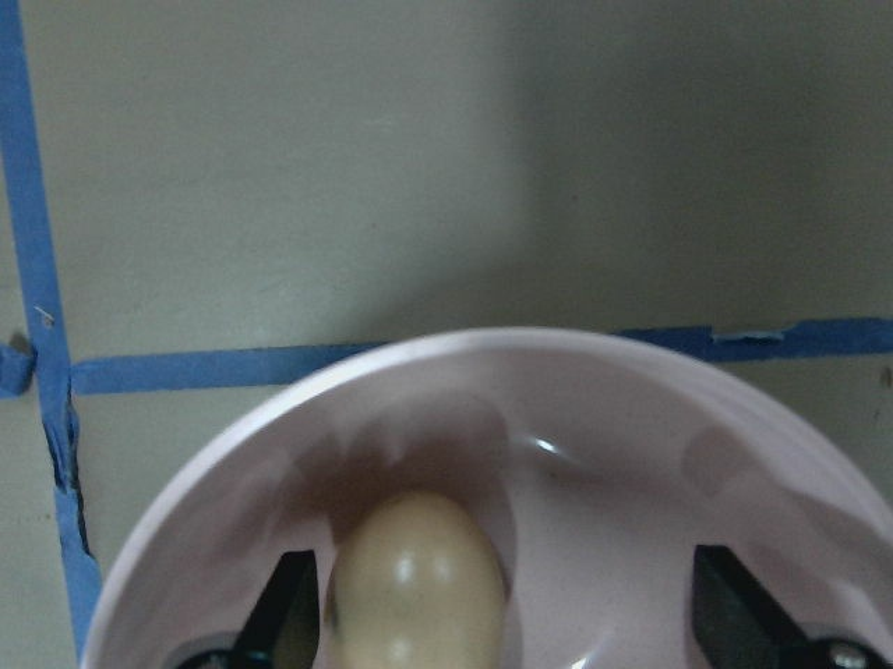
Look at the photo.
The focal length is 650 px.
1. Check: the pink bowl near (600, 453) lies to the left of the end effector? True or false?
false
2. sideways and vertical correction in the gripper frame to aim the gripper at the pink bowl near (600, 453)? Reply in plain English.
To center the pink bowl near (600, 453) on the tool axis, the gripper moves 0.026 metres to the right and 0.027 metres up.
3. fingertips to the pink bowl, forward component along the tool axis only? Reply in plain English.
Counting only the direction the gripper points, the pink bowl is ahead of the jaw tips by 0.006 metres.
